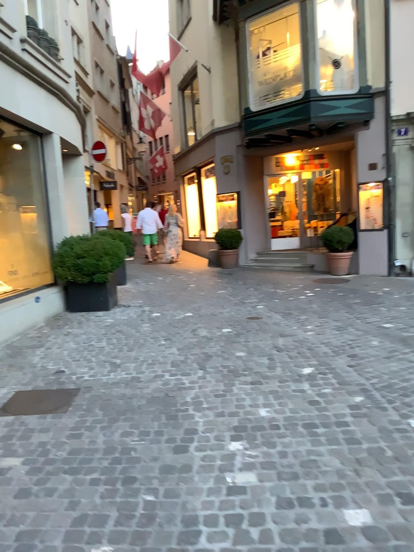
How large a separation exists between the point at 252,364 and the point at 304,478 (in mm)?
1868

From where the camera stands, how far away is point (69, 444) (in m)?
2.73

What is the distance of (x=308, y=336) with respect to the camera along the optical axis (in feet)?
16.4

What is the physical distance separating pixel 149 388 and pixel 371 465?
5.88ft

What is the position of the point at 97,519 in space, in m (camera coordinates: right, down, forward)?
(-0.47, 1.08, 1.99)

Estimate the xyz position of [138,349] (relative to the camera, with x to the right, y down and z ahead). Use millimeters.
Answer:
(-697, 813, 4691)

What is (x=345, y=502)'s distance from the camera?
6.77 ft

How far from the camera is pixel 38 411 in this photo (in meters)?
3.22

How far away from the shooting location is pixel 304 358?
4.24 metres

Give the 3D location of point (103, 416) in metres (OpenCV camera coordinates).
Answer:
(-0.70, 1.00, 3.12)

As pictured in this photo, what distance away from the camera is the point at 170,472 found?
2.40 metres

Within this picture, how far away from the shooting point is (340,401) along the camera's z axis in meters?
3.21

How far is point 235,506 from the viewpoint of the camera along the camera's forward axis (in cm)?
207

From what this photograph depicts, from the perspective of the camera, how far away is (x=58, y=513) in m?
2.05

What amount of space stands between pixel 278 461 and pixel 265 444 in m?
0.20

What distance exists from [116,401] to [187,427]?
705 millimetres
